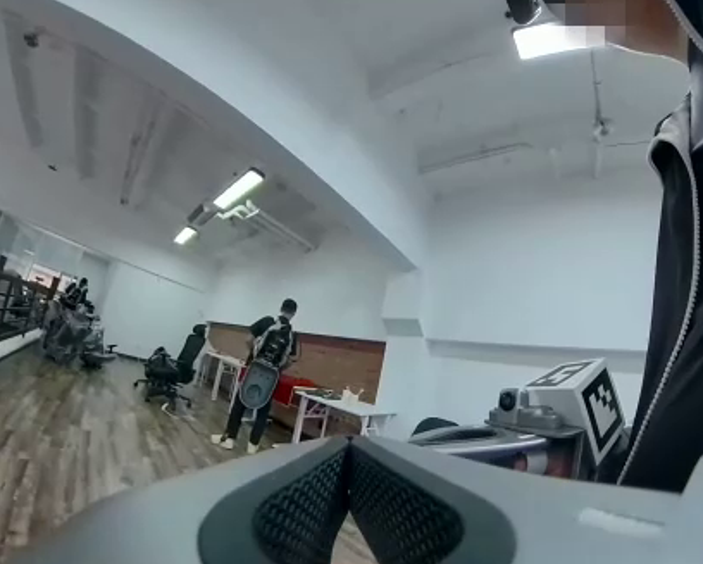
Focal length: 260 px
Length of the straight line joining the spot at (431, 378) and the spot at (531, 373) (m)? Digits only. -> 0.880
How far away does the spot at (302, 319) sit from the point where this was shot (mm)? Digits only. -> 3700
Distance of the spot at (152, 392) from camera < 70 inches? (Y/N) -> N.
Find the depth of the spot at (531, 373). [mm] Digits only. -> 1772
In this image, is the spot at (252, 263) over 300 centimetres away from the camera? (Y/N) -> Y.
